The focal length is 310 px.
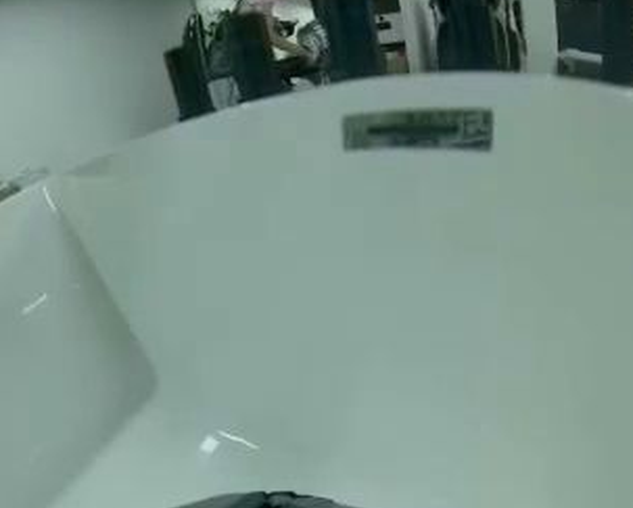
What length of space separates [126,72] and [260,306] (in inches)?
148.94

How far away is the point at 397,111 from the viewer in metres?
0.24

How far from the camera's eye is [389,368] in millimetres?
326

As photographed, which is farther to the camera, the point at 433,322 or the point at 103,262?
the point at 103,262

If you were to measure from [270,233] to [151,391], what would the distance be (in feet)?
1.58

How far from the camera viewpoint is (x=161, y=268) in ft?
1.51

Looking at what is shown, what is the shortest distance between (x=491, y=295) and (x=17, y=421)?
0.76m

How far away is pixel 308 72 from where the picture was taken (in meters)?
2.06

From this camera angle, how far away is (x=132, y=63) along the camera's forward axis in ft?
9.81

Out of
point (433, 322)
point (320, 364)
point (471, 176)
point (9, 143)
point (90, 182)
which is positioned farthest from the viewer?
point (9, 143)

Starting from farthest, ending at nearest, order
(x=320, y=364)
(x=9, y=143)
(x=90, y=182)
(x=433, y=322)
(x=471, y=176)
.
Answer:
(x=9, y=143) → (x=90, y=182) → (x=320, y=364) → (x=433, y=322) → (x=471, y=176)

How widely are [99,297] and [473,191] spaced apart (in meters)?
0.65

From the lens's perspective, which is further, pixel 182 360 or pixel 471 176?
pixel 182 360

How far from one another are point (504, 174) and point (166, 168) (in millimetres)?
359

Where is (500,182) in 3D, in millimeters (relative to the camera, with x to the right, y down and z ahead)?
(130, -55, 221)

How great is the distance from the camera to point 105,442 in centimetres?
47.6

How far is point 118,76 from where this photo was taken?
2.85 m

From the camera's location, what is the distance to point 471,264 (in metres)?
0.25

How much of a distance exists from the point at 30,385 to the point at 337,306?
592 mm

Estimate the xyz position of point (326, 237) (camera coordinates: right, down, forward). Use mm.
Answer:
(10, -16, 308)

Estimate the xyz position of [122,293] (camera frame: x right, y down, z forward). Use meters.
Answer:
(-0.384, 0.064, 0.553)

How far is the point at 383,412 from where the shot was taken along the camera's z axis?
35.2 centimetres

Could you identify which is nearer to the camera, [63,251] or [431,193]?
[431,193]
